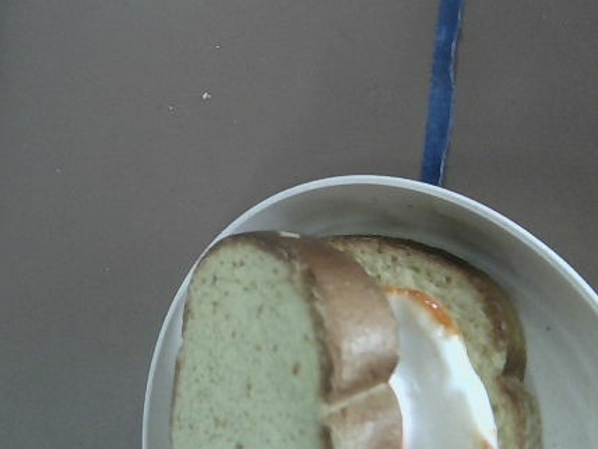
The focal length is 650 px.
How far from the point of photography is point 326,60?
0.884 ft

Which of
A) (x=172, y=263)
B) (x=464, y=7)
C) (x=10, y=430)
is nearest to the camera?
(x=464, y=7)

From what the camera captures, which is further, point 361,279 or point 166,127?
point 166,127

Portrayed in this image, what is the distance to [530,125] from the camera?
0.217 meters

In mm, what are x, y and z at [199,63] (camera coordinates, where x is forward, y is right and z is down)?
(316, -50, -80)

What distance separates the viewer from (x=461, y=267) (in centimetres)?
20.5

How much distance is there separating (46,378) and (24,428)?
0.037 meters

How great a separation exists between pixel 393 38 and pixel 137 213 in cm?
16.3

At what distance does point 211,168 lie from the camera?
0.306m

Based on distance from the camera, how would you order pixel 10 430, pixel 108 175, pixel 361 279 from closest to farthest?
pixel 361 279 < pixel 108 175 < pixel 10 430

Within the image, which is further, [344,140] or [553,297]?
[344,140]

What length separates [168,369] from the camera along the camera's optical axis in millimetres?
278

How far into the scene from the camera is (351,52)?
0.262 meters

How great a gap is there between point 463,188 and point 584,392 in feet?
0.250

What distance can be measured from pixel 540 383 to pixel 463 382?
0.082 ft

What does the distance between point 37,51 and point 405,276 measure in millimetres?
312

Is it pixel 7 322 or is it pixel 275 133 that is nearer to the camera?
pixel 275 133

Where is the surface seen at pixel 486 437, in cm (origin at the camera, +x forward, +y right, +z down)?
(18.6, 5.2, 5.9)

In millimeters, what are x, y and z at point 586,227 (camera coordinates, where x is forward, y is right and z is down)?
(205, 90, 1)

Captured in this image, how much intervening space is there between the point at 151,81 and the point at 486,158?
0.619 feet

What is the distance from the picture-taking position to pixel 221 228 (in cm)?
29.9

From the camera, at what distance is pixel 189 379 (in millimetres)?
181

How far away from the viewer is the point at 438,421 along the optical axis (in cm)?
19.2
